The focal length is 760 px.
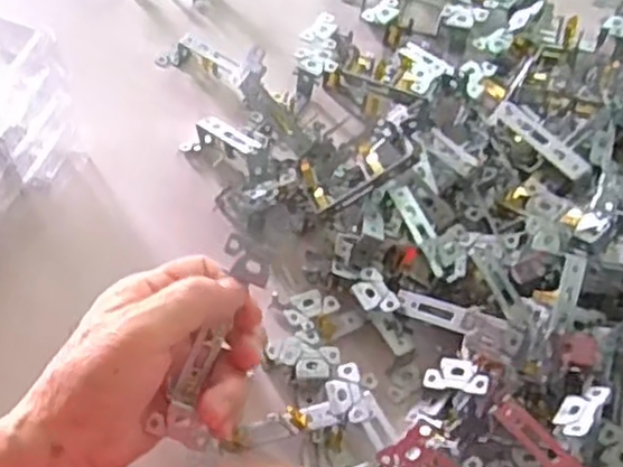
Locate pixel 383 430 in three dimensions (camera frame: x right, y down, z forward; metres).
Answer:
(0.039, 0.109, 0.424)

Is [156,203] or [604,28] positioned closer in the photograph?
[156,203]

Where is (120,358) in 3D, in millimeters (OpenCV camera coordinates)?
(-84, 55, 322)

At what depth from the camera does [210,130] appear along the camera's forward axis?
526mm

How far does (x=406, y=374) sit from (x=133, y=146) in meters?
0.257

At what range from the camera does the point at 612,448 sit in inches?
16.19

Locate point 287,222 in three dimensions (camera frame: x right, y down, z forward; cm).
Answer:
(-1.8, -0.7, 52.7)

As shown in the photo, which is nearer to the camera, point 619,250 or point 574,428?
point 574,428

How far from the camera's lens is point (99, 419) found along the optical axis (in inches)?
12.74

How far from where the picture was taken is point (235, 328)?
380 mm

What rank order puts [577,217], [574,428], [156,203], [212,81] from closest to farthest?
1. [574,428]
2. [577,217]
3. [156,203]
4. [212,81]

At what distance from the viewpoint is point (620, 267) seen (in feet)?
1.534

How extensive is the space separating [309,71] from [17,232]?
9.71 inches

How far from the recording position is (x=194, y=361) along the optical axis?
378mm

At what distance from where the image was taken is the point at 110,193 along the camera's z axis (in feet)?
1.763

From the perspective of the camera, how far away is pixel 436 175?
1.780 ft

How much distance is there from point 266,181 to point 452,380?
169mm

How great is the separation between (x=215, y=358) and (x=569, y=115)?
32.5 centimetres

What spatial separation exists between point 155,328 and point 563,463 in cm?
21.8

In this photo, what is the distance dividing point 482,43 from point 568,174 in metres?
0.155

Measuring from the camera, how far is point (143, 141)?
565 mm

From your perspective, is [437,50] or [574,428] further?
[437,50]

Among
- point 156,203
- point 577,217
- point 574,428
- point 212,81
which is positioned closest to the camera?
point 574,428
